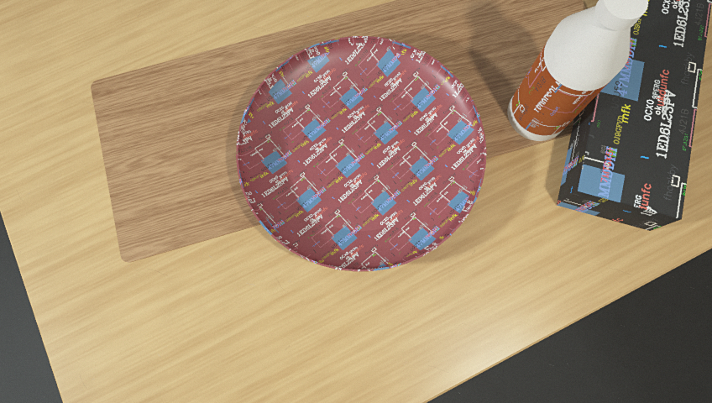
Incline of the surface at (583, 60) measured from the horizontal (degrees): 65°
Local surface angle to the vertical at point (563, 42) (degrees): 25°
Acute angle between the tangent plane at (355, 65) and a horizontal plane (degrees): 21°
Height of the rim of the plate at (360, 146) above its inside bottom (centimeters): 2.6 centimeters
